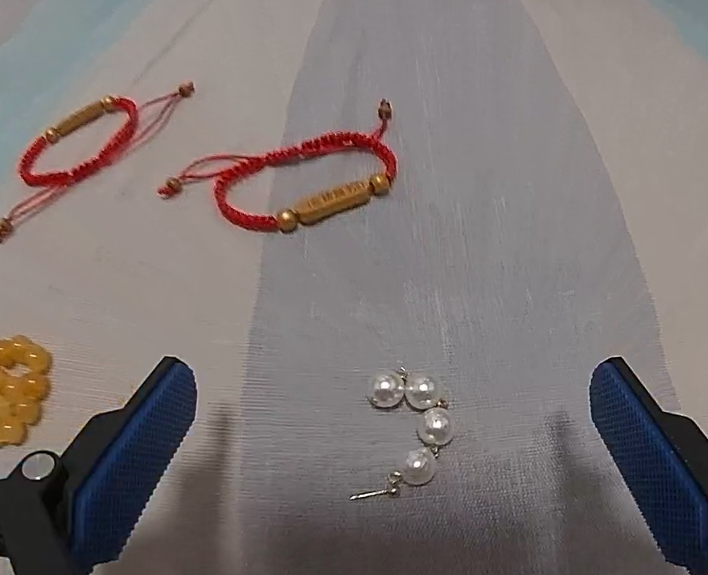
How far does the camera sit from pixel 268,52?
Maybe 0.257 m.
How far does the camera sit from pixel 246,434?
Maybe 0.146 m.
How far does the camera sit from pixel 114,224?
Maybe 0.188 m.
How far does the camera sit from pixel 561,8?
Maybe 0.297 m.
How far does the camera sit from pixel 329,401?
Maybe 0.152 m.
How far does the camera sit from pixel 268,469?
Maybe 0.141 m.
